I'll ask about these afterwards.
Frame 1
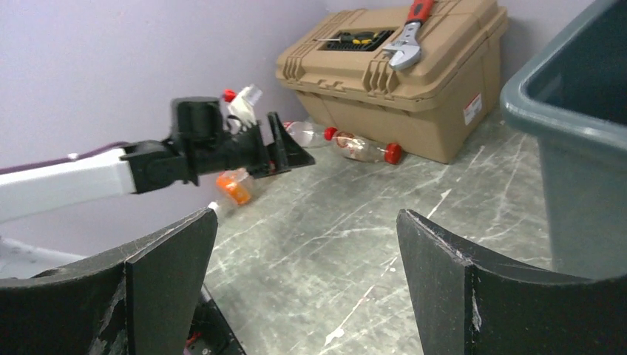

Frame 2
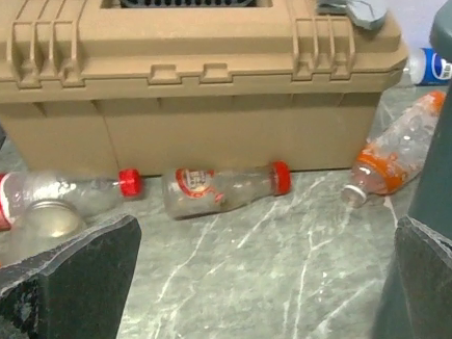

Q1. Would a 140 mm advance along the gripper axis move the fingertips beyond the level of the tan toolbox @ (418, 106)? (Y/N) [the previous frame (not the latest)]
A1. N

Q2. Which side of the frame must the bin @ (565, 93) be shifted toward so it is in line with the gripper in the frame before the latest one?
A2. left

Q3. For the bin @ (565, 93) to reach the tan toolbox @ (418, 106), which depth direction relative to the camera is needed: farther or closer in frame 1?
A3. farther

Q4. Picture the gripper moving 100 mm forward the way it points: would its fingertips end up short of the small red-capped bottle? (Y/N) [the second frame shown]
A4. Y

